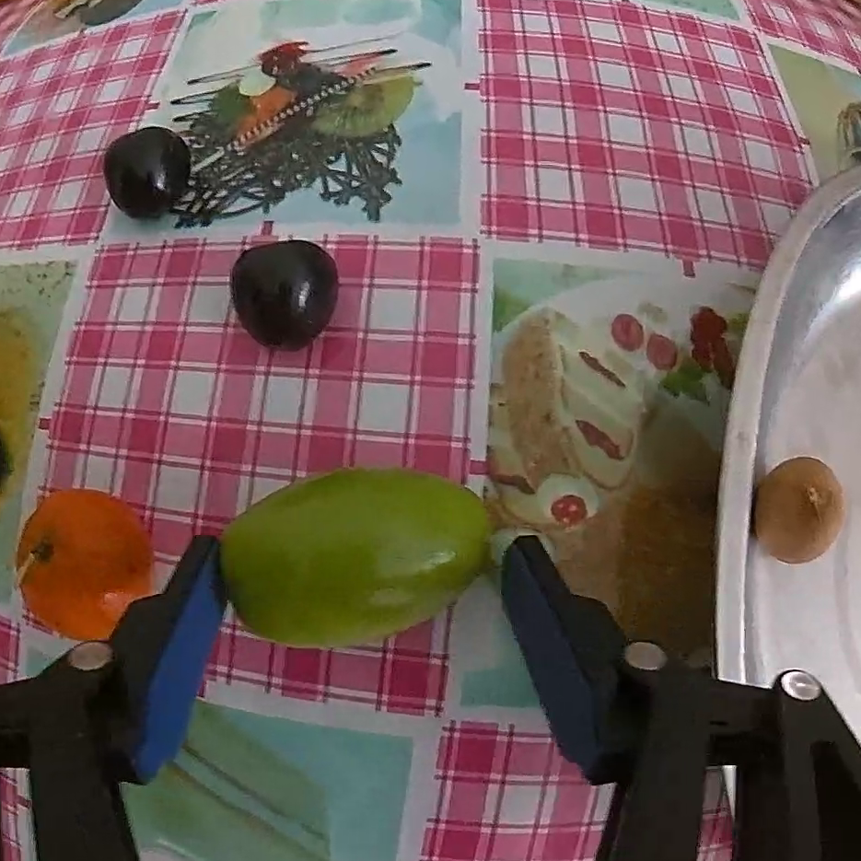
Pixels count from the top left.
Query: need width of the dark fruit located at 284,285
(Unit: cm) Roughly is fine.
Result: Something like 3 cm.
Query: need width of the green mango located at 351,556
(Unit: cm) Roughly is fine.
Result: Something like 4 cm.
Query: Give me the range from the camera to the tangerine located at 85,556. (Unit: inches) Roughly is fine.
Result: It's roughly 4 in from the lens.
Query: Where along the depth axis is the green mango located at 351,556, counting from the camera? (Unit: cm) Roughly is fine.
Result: It's 10 cm away.
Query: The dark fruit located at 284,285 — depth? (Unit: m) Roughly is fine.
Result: I'd estimate 0.13 m.
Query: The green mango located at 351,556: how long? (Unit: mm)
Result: It's about 55 mm long.
